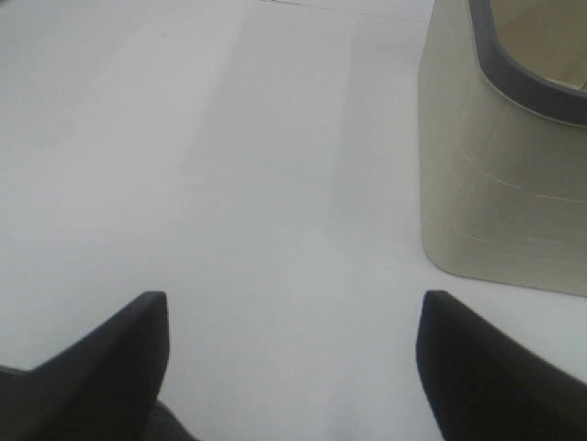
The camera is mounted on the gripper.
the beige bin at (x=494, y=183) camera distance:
303 millimetres.
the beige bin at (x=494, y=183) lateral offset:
136 millimetres to the right.
